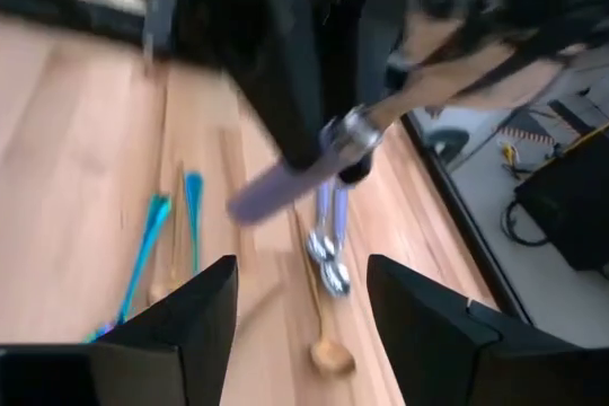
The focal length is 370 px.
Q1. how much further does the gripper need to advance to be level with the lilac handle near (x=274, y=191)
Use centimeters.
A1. 3.0 centimeters more.

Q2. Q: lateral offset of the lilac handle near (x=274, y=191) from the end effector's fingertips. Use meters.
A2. From here, 0.010 meters to the left.

